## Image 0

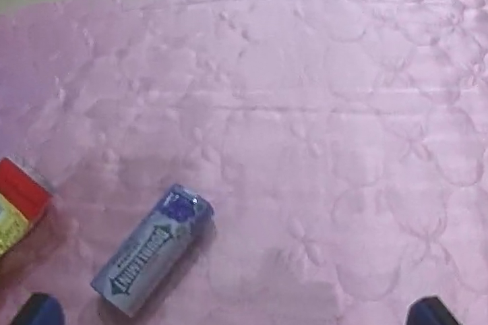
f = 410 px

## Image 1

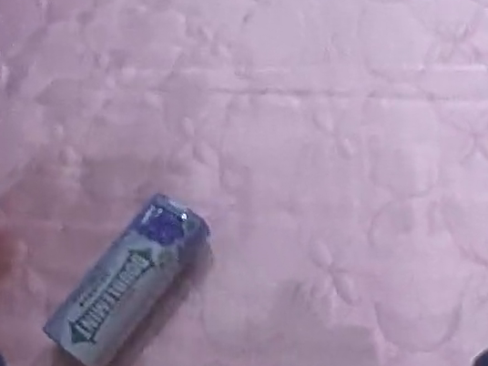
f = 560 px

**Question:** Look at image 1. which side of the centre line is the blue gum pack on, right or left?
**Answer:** left

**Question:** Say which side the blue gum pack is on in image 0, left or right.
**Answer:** left

